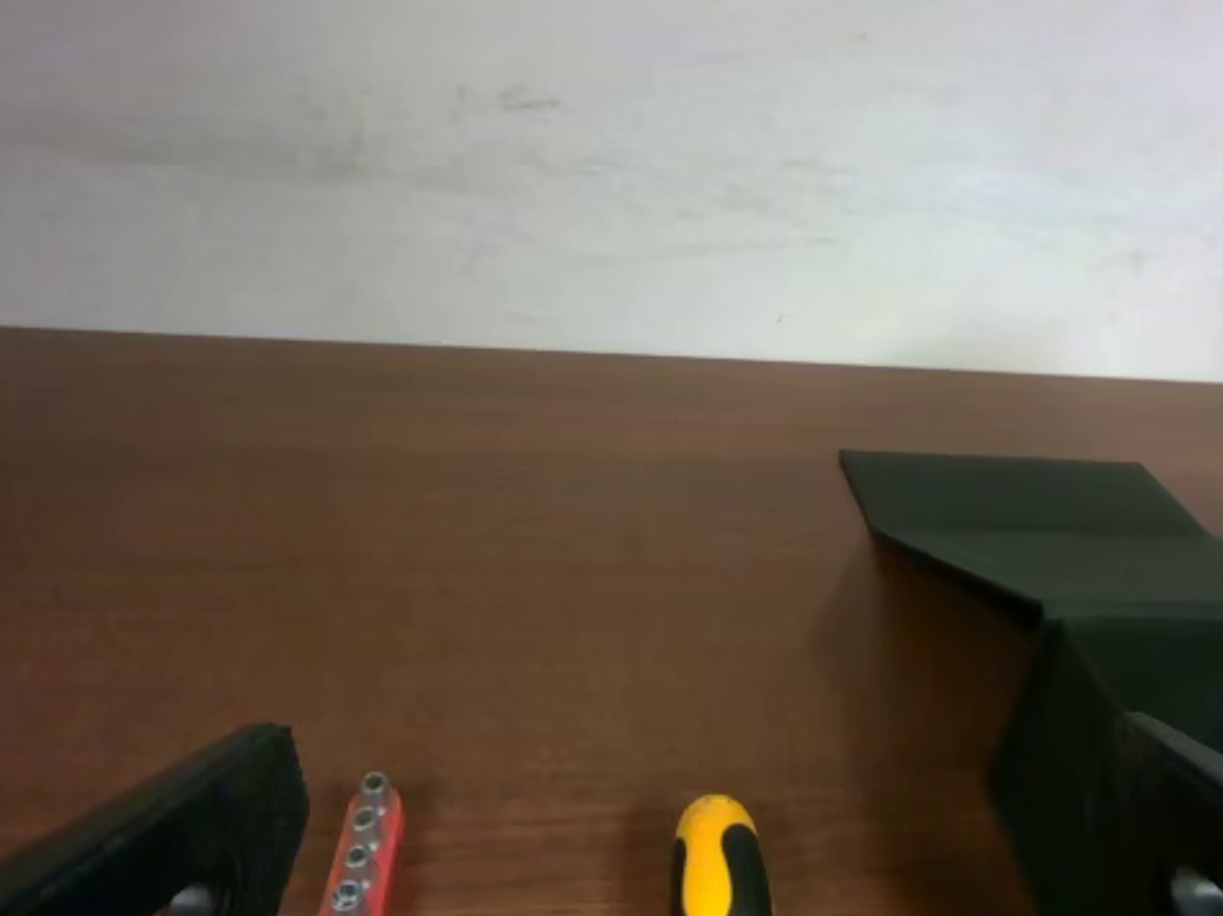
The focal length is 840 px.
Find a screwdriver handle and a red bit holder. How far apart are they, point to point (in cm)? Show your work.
Screwdriver handle: pixel (721, 881), depth ~ 23.5 cm
Red bit holder: pixel (372, 834), depth ~ 25.4 cm
Difference across the image ~ 10.6 cm
Depth difference = 25.4 - 23.5 = 1.9 cm
Straight-line distance = sqrt(difference across the image**2 + depth difference**2) = sqrt(10.6**2 + 1.9**2) = 10.8 cm
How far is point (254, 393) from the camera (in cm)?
52.1
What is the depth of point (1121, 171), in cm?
60.1
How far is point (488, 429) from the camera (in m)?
0.512
